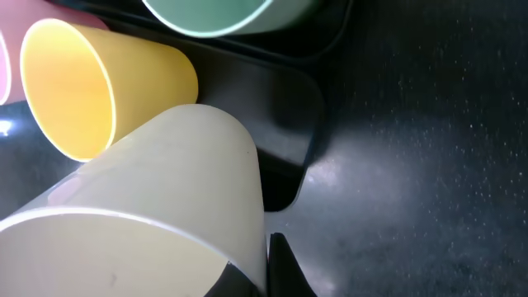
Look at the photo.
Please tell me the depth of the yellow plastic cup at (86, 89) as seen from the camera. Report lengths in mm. I'd say 173 mm.
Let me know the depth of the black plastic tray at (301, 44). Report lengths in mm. Approximately 170 mm.
